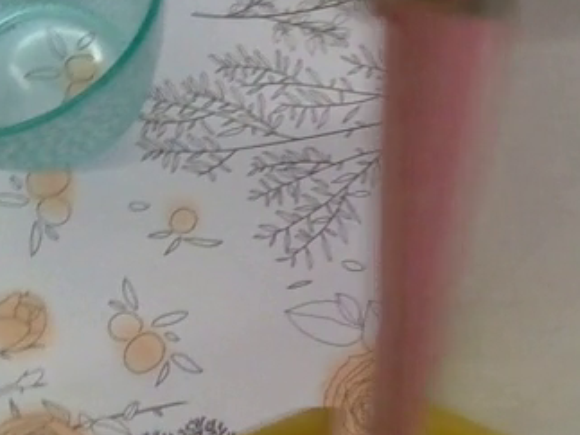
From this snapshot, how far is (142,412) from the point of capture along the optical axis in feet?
0.726

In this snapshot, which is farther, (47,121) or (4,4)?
(4,4)

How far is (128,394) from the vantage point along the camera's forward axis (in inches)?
8.71

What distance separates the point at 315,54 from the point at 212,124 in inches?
1.70

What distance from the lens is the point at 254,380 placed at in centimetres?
22.6

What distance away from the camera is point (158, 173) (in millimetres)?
229

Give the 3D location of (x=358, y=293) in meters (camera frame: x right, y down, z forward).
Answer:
(0.023, 0.025, 0.234)

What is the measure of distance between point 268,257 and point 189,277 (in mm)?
26

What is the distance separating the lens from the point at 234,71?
0.236 meters

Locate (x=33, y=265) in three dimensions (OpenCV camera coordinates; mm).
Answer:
(-78, 14, 222)

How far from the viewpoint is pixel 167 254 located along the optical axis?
22.7cm

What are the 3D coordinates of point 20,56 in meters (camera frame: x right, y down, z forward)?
(-0.085, -0.051, 0.226)

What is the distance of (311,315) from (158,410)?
0.055 m

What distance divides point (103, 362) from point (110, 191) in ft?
0.173

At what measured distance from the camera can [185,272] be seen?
22.7cm

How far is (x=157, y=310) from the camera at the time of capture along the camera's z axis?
0.225 metres

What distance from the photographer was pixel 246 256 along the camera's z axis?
0.756ft

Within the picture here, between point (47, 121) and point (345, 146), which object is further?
point (345, 146)

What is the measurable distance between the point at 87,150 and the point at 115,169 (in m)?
0.049
